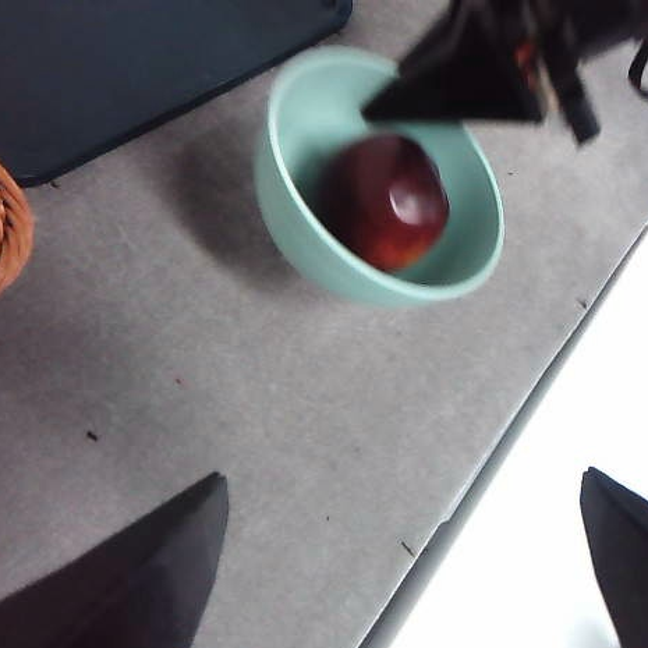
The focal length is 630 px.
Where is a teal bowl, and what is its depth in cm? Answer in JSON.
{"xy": [322, 89], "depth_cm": 29.8}
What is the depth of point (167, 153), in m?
0.334
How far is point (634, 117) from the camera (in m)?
0.559
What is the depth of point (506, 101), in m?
0.285
